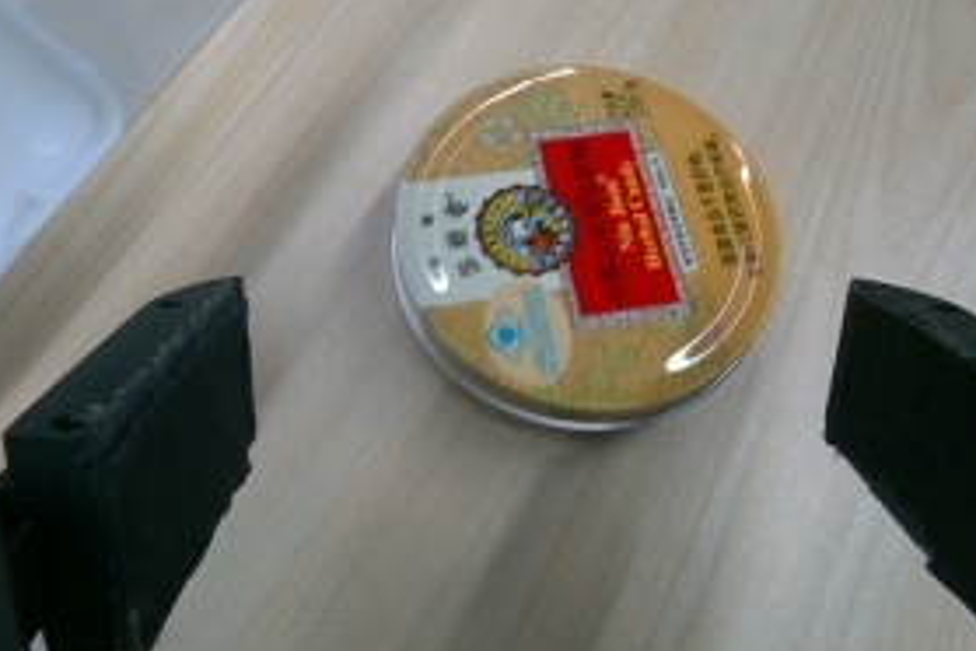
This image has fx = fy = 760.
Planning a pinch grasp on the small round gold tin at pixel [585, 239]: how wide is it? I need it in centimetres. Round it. roughly 7 cm
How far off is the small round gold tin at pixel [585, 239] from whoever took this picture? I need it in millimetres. roughly 136 mm
